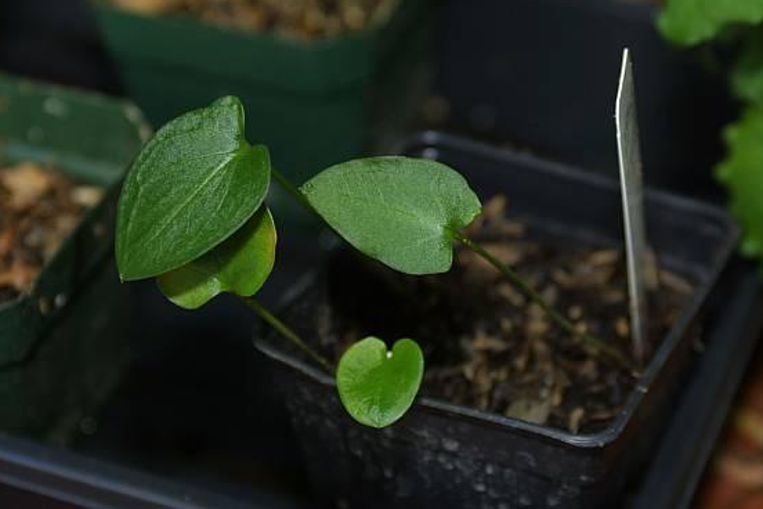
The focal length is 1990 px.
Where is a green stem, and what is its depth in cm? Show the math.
Position in the image: (545, 303)
Edge pixels: (456, 233), (632, 372)
Span in the image = sqrt((632 - 456)^2 + (372 - 233)^2) = 224 px
Physical span: about 5.6 cm
Distance from the camera = focal length * physical span / span in the image = 1990 * 5.6 / 224 = 49.8 cm
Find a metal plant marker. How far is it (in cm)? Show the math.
Position in the image: (632, 209)
Edge pixels: (624, 51), (640, 361)
Span in the image = sqrt((640 - 624)^2 + (361 - 51)^2) = 310 px
Physical span: about 7.6 cm
Distance from the camera = focal length * physical span / span in the image = 1990 * 7.6 / 310 = 48.8 cm
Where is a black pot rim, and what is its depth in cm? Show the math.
Position in the image: (510, 422)
Edge pixels: (261, 352), (718, 277)
Span in the image = sqrt((718 - 261)^2 + (352 - 277)^2) = 463 px
Physical span: about 11.4 cm
Distance from the camera = focal length * physical span / span in the image = 1990 * 11.4 / 463 = 49.0 cm
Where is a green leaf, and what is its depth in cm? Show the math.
Position in the image: (188, 190)
Edge pixels: (122, 278), (243, 111)
Span in the image = sqrt((243 - 122)^2 + (278 - 111)^2) = 206 px
Physical span: about 4.6 cm
Distance from the camera = focal length * physical span / span in the image = 1990 * 4.6 / 206 = 44.4 cm
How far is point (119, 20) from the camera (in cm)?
64.4
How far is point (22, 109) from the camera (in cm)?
60.6
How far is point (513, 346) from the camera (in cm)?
52.2
